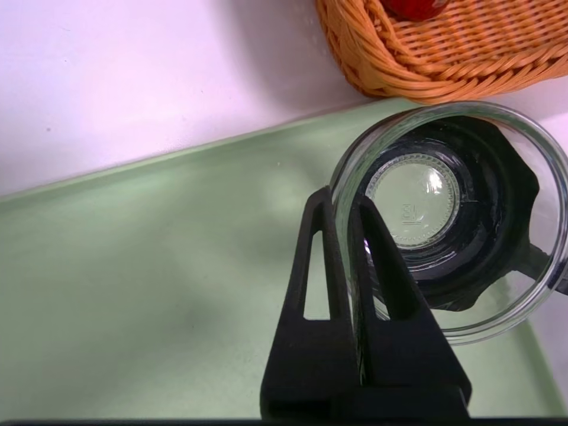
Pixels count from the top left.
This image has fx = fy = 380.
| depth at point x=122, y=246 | 0.20 m |
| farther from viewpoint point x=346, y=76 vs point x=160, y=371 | Point x=346, y=76 |
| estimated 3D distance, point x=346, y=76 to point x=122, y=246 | 0.17 m |
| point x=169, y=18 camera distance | 0.23 m |
